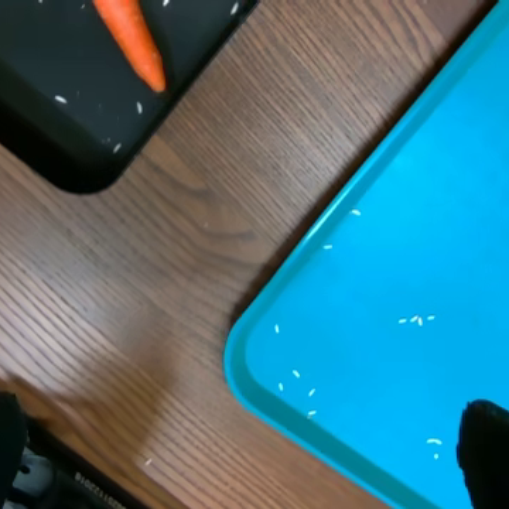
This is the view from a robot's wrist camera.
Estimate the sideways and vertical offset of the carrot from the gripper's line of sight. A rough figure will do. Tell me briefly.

About 2 inches to the left and 3 inches up.

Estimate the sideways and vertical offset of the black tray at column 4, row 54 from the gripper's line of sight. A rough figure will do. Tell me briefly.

About 5 inches to the left and 2 inches up.

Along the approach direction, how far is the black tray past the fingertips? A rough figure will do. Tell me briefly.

About 8 inches along the axis.

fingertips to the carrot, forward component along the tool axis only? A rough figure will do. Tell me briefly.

Still 8 inches.

